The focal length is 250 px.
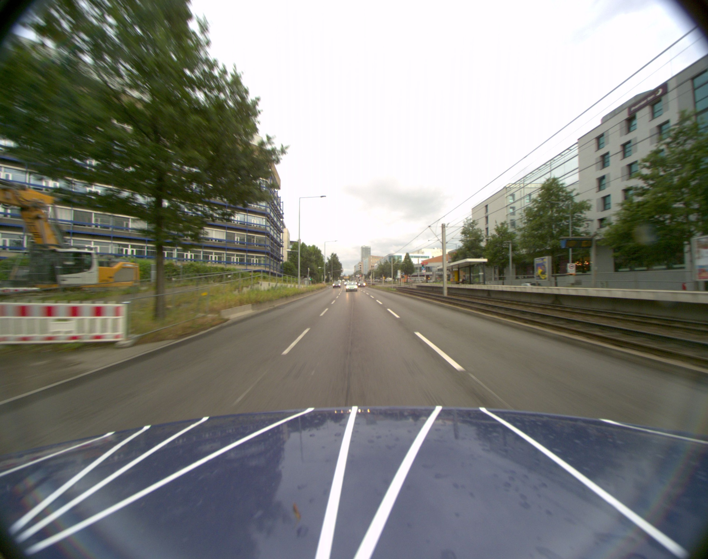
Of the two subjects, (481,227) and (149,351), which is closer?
(149,351)

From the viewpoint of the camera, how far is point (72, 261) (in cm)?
1082

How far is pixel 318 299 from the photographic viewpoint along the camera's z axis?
22729 mm

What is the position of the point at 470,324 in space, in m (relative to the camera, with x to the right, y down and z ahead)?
(4.06, 1.47, 8.74)

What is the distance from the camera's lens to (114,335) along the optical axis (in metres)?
6.33

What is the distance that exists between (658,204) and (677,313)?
1435 cm

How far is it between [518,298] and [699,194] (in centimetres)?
1446

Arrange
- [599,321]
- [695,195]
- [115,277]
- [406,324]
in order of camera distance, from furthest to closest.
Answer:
[695,195], [115,277], [599,321], [406,324]

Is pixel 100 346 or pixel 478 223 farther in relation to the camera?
pixel 478 223

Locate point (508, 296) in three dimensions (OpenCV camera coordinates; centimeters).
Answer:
(1316, 123, 2139)

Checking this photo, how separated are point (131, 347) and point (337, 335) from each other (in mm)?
5375

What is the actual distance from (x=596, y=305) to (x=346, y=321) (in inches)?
540

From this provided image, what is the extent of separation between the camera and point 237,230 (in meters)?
45.7

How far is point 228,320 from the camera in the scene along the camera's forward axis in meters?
10.0

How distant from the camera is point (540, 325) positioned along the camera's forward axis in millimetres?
9676

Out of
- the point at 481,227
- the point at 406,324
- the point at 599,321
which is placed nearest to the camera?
the point at 406,324

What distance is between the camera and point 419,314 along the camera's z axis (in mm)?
11643

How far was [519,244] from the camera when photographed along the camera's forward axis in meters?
44.1

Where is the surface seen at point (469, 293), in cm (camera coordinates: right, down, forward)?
(1325, 131, 2888)

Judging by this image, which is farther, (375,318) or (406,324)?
(375,318)

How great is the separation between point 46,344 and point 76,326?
5.45 ft

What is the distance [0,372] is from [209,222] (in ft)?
25.5

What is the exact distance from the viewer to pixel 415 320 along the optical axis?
399 inches
